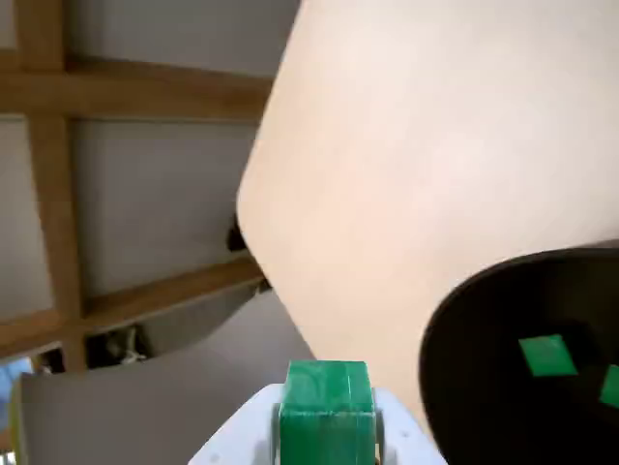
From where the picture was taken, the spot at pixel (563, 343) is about 17.0 centimeters away.
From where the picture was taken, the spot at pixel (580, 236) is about 15.9 centimeters away.
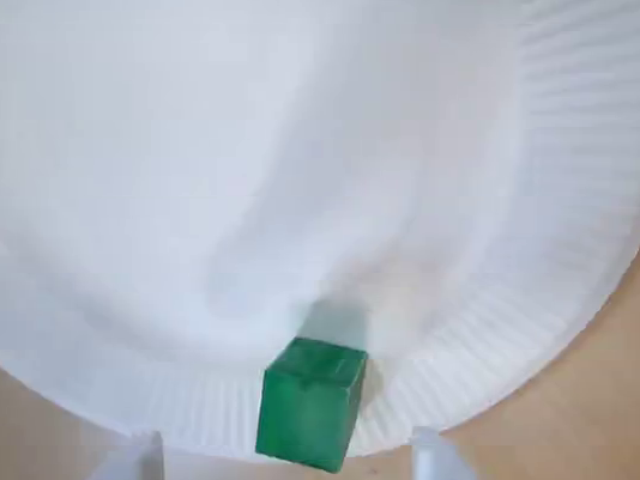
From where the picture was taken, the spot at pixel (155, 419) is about 14.0 centimeters away.
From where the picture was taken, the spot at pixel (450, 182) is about 10.4 centimeters away.
